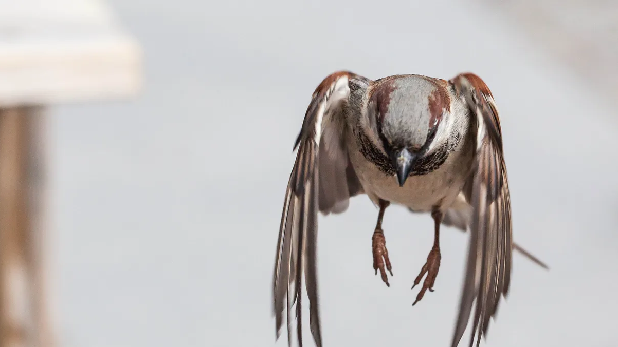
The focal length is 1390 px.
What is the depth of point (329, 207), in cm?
42.9
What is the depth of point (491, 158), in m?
0.367
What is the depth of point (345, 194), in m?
0.419
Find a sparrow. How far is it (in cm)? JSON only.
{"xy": [409, 174], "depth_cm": 38.7}
